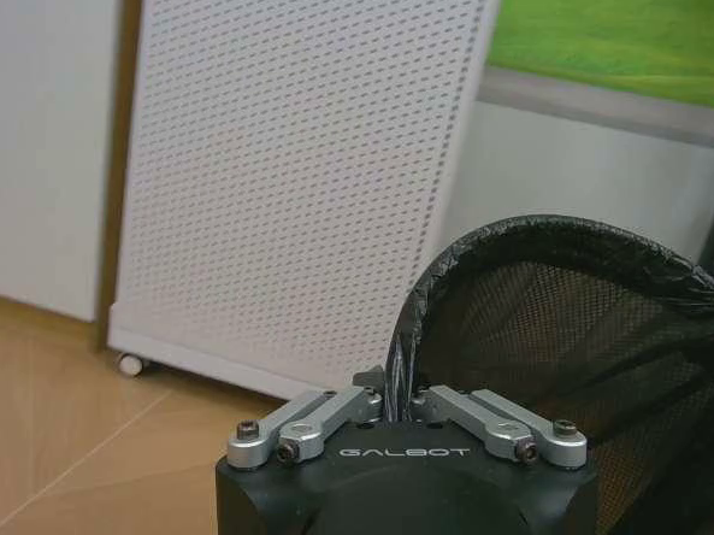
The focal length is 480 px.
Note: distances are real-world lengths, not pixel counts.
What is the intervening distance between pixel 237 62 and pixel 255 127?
0.339 ft

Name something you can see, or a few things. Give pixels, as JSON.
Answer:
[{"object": "trash bin", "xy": [580, 339]}]

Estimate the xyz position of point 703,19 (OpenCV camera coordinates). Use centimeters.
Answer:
(78.7, -56.2, 105.8)

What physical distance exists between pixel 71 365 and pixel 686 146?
4.724 feet

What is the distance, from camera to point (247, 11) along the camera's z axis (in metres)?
0.735

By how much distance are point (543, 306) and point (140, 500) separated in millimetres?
629

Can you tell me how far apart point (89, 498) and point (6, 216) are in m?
0.604

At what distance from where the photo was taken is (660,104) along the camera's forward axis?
43.62 inches

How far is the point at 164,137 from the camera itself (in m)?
0.804

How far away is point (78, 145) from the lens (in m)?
0.869

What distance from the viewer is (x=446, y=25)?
68.6cm

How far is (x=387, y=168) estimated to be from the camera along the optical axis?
0.742 meters

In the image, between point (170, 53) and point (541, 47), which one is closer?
point (170, 53)

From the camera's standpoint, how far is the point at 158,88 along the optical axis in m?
0.789

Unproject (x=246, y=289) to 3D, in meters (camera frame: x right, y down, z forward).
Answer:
(-0.193, 0.039, 0.830)

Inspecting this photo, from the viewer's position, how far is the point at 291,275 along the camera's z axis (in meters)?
0.808

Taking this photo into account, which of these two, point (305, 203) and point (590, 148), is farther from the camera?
point (590, 148)

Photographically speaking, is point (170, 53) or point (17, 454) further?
point (170, 53)
